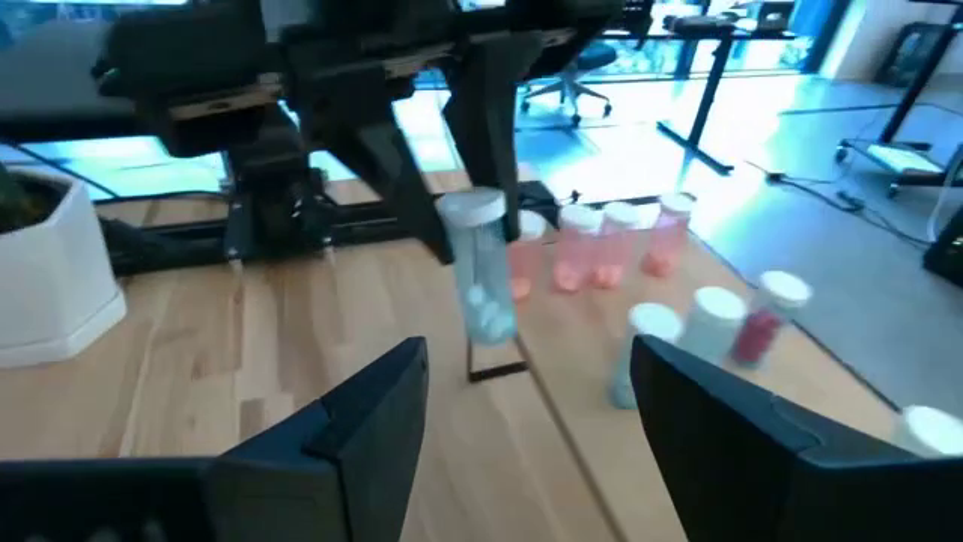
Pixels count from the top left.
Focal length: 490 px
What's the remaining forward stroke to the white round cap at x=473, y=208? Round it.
Around 9 cm.
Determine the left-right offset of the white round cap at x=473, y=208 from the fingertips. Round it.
Left by 2 cm.
